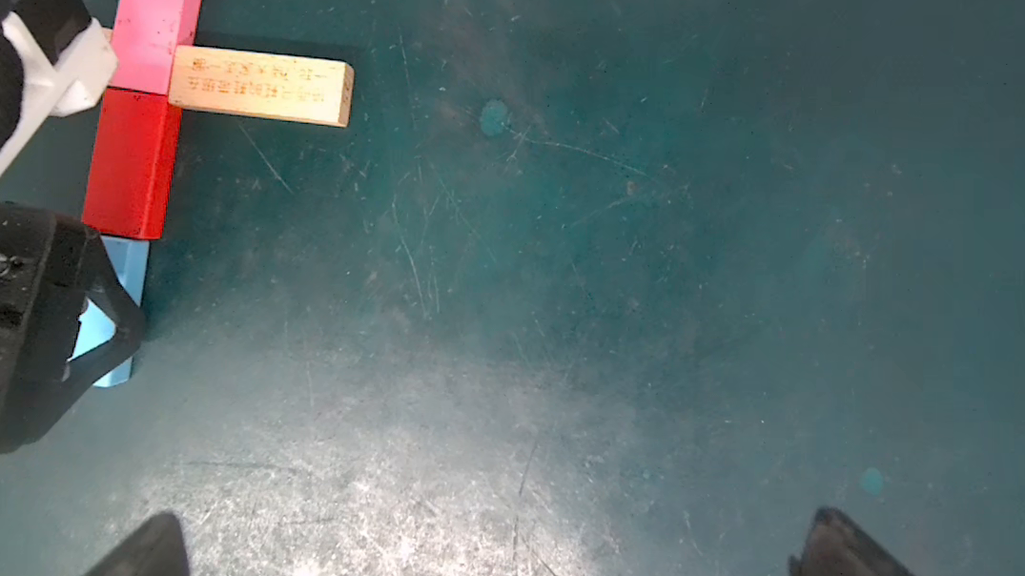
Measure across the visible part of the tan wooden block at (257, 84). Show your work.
Actual span ≈ 8.1 cm
Opposite edges: (171, 75), (351, 95)
Span in the image = √((351 - 171)² + (95 - 75)²) = 181 px
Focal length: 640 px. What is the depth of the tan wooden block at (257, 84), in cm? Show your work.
Distance = focal length × actual span / span in the image = 640 × 8.1 / 181 = 28.6 cm
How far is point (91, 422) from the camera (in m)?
0.28
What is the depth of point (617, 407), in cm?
27.6
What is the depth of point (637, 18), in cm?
28.9
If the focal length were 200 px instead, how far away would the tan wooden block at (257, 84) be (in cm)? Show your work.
Distance = focal length × actual span / span in the image = 200 × 8.1 / 181 = 9.0 cm
